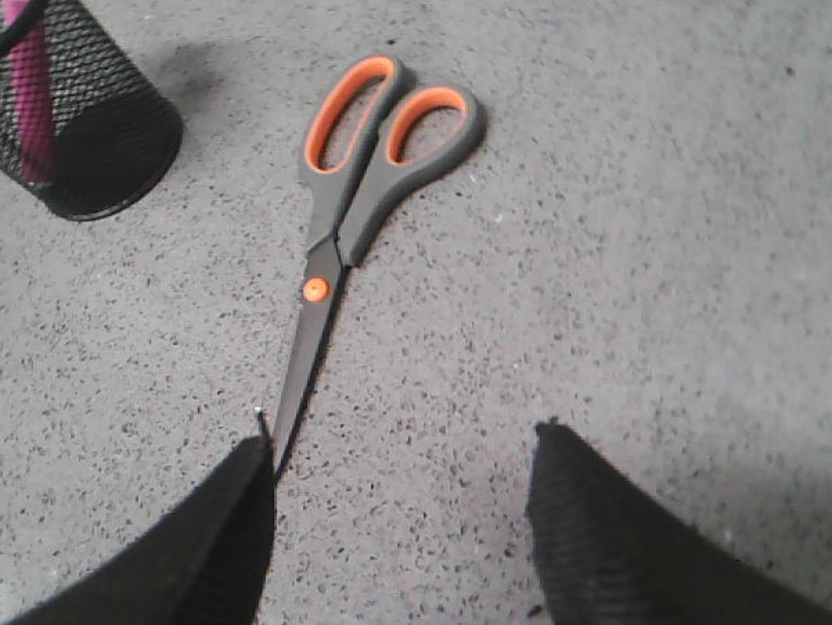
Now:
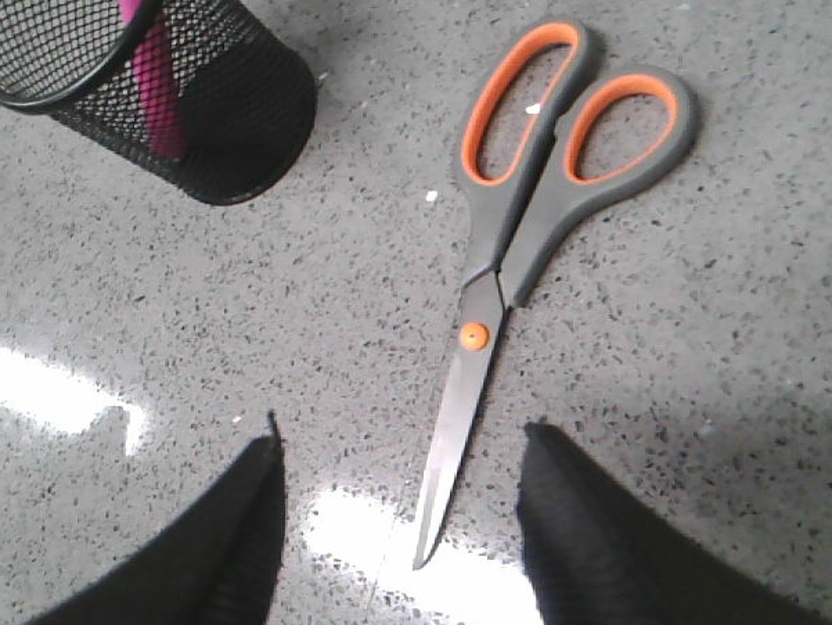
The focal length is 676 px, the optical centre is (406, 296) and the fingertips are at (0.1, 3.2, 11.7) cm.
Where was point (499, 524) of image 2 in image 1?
[338, 443]
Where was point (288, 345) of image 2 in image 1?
[147, 327]
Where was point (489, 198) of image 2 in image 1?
[329, 183]
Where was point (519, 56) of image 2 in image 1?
[350, 83]
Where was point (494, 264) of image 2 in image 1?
[333, 231]
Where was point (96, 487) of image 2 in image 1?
out of view
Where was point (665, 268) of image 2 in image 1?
[467, 225]
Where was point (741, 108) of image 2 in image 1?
[514, 111]
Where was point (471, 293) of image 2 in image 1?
[314, 257]
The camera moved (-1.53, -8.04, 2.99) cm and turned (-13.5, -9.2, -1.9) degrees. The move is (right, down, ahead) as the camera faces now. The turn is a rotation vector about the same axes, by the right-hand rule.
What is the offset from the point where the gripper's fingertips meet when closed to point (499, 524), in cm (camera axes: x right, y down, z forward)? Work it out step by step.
In image 1: (338, 443)
Lens distortion: small
Without the rotation = (338, 443) rotated by (13.5, 9.2, 1.9) degrees = (446, 280)
Parallax in y = 280 − 524 = -244 px
Pixels from centre = 280 − 296 = -16 px
Depth = (focal length × move down − pixels from centre × move ahead) ÷ parallax = (676 × (-8.04) − (-16) × 2.99) ÷ (-244) = (-5435.04 − (-47.84)) ÷ (-244) = -5387.2 ÷ (-244) = 22.1 cm
Right of the camera = (x − centre x) × depth ÷ focal length = (499 − 406) × 22.1 ÷ 676 = 3.0 cm
Down from the camera = (y − centre y) × depth ÷ focal length = (524 − 296) × 22.1 ÷ 676 = 7.5 cm
Offset = (right, down, depth) − fingertips = (3.0, 7.5, 22.1) − (0.1, 3.2, 11.7) = (2.9, 4.3, 10.4) cm
Between the fingers? no
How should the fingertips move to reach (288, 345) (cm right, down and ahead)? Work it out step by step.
In image 1: (147, 327)
Lens distortion: small
Without the rotation = (147, 327) rotated by (13.5, 9.2, 1.9) degrees = (264, 161)
Parallax in y = 161 − 345 = -184 px
Pixels from centre = 161 − 296 = -135 px
Depth = (focal length × move down − pixels from centre × move ahead) ÷ parallax = (676 × (-8.04) − (-135) × 2.99) ÷ (-184) = (-5435.04 − (-403.65)) ÷ (-184) = -5031.39 ÷ (-184) = 27.3 cm
Right of the camera = (x − centre x) × depth ÷ focal length = (288 − 406) × 27.3 ÷ 676 = -4.8 cm
Down from the camera = (y − centre y) × depth ÷ focal length = (345 − 296) × 27.3 ÷ 676 = 2.0 cm
Offset = (right, down, depth) − fingertips = (-4.8, 2.0, 27.3) − (0.1, 3.2, 11.7) = (-4.9, -1.2, 15.6) cm
Between the fingers? no
